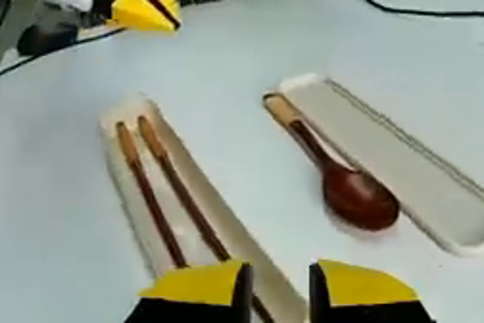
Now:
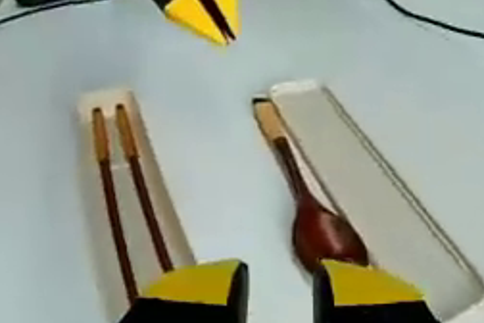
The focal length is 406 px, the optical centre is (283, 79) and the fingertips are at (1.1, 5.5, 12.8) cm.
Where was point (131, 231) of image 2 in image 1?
[173, 218]
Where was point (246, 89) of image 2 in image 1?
[256, 89]
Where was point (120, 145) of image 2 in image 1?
[147, 149]
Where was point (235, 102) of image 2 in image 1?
[247, 101]
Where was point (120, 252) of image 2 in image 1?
[165, 237]
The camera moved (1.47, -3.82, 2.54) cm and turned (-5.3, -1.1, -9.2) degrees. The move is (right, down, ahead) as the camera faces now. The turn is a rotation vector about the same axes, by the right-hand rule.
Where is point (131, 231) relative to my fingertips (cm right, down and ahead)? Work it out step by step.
In image 1: (173, 218)
Lens distortion: too large to triangulate
Depth by eye ≈ 21.4 cm
Right of the camera ≈ -8.9 cm
Down from the camera ≈ 8.9 cm
Offset = (right, down, depth) - fingertips = (-8.9, 8.9, 21.4) - (1.1, 5.5, 12.8) = (-10.0, 3.4, 8.6) cm
Would the fingertips close on that exact spot? no
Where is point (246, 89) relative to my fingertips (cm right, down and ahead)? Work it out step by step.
In image 1: (256, 89)
Lens distortion: small
Without the rotation = (256, 89) rotated by (5.3, 1.1, 9.2) degrees = (265, 48)
Shift in y = 48 - 89 = -41 px
Pixels from centre = 48 - 79 = -31 px
Depth = (focal length × move down - pixels from centre × move ahead) / shift = (406 × (-3.82) - (-31) × 2.54) / (-41) = (-1550.92 - (-78.74)) / (-41) = -1472.18 / (-41) = 35.9 cm
Right of the camera = (x - centre x) × depth / focal length = (246 - 283) × 35.9 / 406 = -3.3 cm
Down from the camera = (y - centre y) × depth / focal length = (89 - 79) × 35.9 / 406 = 0.9 cm
Offset = (right, down, depth) - fingertips = (-3.3, 0.9, 35.9) - (1.1, 5.5, 12.8) = (-4.4, -4.6, 23.1) cm
Would the fingertips close on that exact spot? no
